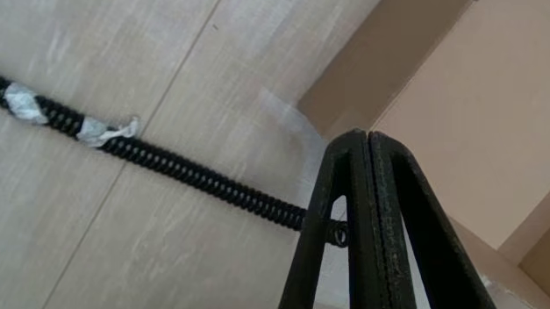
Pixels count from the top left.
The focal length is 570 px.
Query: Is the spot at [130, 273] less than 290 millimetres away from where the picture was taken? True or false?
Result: False.
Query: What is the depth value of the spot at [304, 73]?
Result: 500 millimetres.
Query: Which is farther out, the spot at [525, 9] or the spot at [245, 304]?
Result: The spot at [245, 304].
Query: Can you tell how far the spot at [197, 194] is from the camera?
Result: 523 millimetres.
